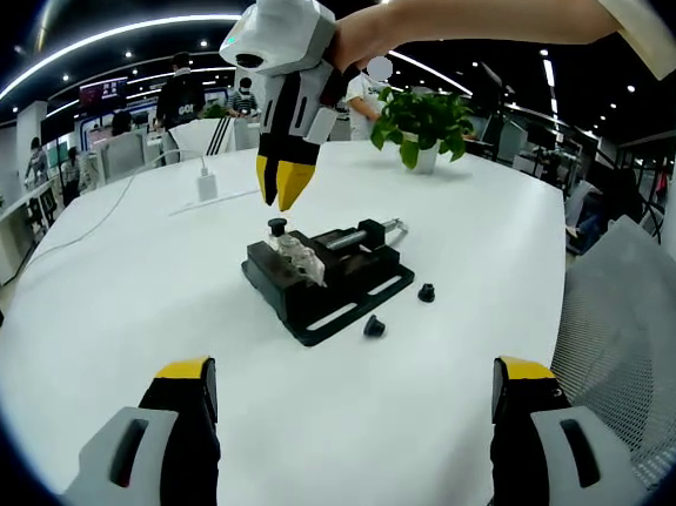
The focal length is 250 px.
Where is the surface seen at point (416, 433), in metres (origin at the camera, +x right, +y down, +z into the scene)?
(0.050, 0.119, 0.126)

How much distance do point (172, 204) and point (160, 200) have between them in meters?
0.070

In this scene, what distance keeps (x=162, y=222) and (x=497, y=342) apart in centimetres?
51.9

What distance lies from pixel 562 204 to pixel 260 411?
4.209 ft

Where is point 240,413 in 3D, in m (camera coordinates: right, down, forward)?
(-0.067, 0.108, 0.132)

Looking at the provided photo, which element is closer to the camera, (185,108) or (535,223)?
(535,223)

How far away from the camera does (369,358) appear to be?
18.0 cm

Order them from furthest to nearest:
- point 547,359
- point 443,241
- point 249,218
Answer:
1. point 249,218
2. point 443,241
3. point 547,359

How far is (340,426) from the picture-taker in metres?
0.132

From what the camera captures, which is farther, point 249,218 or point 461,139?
point 461,139

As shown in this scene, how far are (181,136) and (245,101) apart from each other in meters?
3.612

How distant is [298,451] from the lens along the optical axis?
0.377 feet

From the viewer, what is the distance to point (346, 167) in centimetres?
72.4

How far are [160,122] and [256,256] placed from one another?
262.4 centimetres

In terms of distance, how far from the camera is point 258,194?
48.5 centimetres

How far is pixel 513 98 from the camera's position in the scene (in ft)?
12.143

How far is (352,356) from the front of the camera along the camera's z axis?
0.182 meters

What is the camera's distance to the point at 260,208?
1.393 ft

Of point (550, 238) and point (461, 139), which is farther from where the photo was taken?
point (461, 139)

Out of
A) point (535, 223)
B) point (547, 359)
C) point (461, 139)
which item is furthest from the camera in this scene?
point (461, 139)

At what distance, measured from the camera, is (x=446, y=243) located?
0.349m

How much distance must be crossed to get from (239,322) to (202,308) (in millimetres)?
45

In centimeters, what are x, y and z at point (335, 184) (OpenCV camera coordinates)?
(-0.6, -15.8, 56.1)
